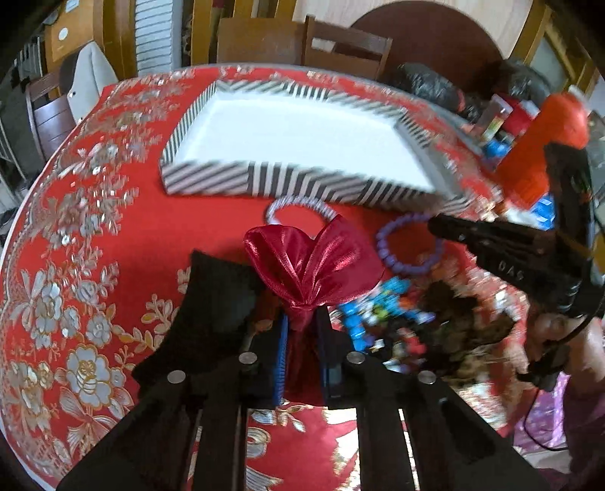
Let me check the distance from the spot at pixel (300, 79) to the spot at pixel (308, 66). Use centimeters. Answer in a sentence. Between the spot at pixel (300, 79) and the spot at pixel (308, 66), the distance is 47.3 centimeters.
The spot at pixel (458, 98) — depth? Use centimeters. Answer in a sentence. The spot at pixel (458, 98) sits 67.4 centimeters from the camera.
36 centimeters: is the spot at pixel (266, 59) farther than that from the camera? yep
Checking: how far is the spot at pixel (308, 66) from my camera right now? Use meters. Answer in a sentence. Along the camera's viewing axis, the spot at pixel (308, 66) is 0.708 meters out.
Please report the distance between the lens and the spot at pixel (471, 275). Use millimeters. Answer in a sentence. The camera sees the spot at pixel (471, 275) at a depth of 218 millimeters.
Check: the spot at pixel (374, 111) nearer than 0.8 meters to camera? yep
